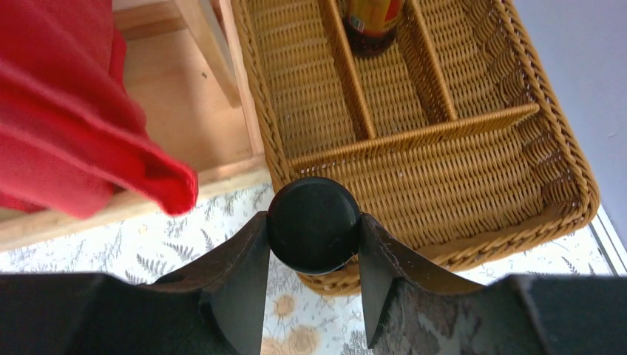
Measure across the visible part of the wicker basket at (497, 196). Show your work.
Physical span ≈ 30.1 cm
Opposite edges: (262, 135), (572, 135)
Span in the image = 572 - 262 = 310 px
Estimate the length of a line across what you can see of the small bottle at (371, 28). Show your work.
Physical span ≈ 5.3 cm
Opposite edges: (345, 28), (395, 28)
Span in the image = 395 - 345 = 50 px
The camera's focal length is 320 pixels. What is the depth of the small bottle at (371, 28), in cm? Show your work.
Depth = focal length * physical span / span in the image = 320 * 5.3 / 50 = 33.9 cm
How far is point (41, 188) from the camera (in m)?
0.17
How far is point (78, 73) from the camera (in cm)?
14.4
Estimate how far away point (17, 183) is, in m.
0.15
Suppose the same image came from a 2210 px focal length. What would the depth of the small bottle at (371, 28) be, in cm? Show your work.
Depth = focal length * physical span / span in the image = 2210 * 5.3 / 50 = 234.3 cm
